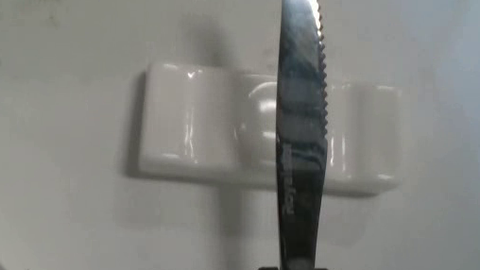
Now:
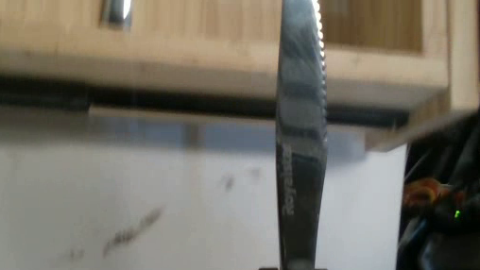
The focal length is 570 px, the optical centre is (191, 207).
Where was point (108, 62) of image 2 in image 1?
out of view
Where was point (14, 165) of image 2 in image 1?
out of view
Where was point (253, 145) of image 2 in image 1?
out of view
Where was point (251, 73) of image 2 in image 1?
out of view
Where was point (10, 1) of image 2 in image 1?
out of view
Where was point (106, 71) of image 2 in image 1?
out of view
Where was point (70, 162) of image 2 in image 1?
out of view
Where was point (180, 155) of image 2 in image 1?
out of view
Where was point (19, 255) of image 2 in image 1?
out of view
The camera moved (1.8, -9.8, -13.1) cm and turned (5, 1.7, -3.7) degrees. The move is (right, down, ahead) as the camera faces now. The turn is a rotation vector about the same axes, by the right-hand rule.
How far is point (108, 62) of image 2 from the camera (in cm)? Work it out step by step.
Same point in image 1: out of view, so can't triangulate
Estimated depth: about 29.4 cm
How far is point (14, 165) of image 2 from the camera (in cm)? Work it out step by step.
Same point in image 1: out of view, so can't triangulate
Estimated depth: about 37.3 cm
